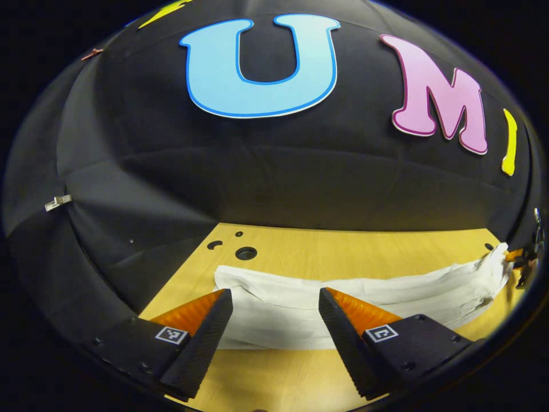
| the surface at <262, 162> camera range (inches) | 14.8 |
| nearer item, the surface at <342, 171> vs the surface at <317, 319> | surface at <317, 319> |
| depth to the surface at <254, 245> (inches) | 18.7 |
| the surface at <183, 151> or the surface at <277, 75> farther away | surface at <183, 151> |
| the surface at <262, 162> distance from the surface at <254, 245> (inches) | 9.6 |
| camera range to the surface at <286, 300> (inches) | 11.2 |
